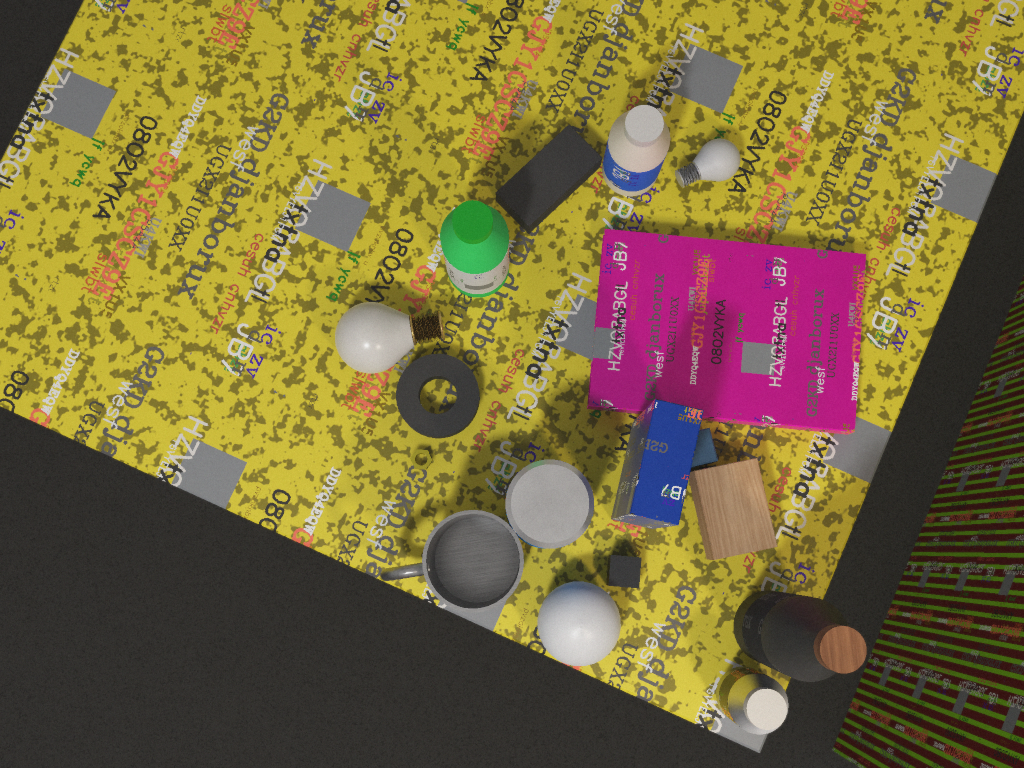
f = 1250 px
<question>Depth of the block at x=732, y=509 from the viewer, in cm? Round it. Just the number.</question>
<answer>100</answer>
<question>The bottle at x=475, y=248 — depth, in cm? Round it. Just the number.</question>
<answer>94</answer>
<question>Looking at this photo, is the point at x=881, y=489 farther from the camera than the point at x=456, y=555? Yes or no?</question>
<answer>Yes.</answer>
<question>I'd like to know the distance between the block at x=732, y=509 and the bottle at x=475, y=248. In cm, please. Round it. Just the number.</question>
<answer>30</answer>
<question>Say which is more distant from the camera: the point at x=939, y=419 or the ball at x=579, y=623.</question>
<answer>point at x=939, y=419</answer>
